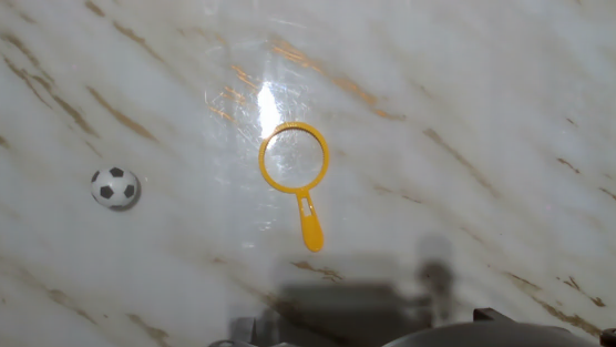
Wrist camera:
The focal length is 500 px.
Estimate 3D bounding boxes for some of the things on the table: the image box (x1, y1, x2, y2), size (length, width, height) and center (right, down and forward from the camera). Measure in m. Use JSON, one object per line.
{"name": "small soccer ball", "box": [91, 167, 138, 210], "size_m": [0.033, 0.032, 0.034], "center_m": [-0.155, 0.011, 0.401]}

